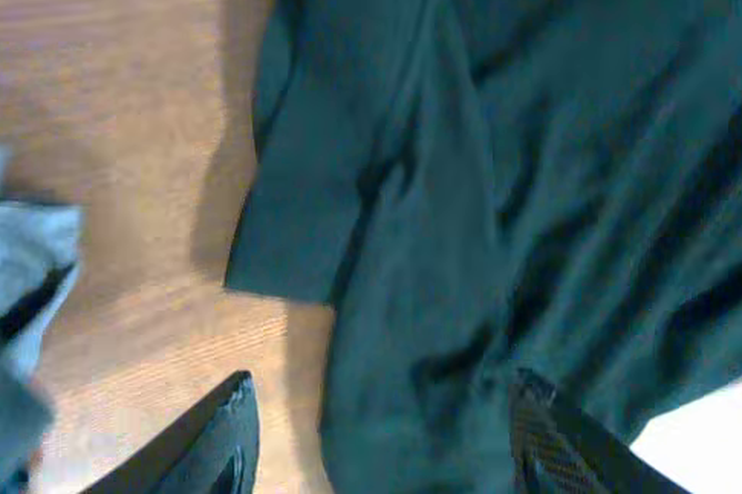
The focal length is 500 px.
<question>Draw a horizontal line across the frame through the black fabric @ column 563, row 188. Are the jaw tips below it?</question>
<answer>yes</answer>
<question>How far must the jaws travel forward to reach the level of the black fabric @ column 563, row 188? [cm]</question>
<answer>22.6 cm</answer>
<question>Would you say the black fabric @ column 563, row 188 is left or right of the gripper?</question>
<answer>right</answer>
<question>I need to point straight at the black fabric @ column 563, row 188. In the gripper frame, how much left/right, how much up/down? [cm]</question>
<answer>11.4 cm right and 5.1 cm down</answer>
